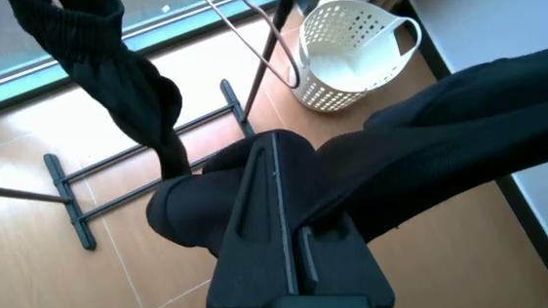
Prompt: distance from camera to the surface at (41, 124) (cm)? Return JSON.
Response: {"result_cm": 115.6}

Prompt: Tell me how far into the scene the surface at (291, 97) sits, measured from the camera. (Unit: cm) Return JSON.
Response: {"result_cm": 141.1}

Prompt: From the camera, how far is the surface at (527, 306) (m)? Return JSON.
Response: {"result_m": 1.425}

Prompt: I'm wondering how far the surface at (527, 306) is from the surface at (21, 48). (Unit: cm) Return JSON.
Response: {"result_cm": 223.1}

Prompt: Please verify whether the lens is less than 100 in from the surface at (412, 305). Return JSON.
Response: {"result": true}

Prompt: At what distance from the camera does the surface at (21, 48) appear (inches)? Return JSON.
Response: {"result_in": 39.6}

